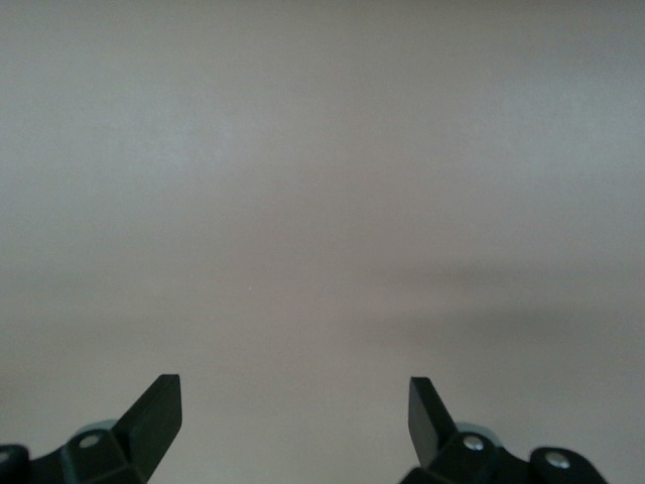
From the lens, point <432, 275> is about fifty-four centimetres away.
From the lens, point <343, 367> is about fifty-six centimetres away.
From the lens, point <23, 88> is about fifty-two centimetres away.
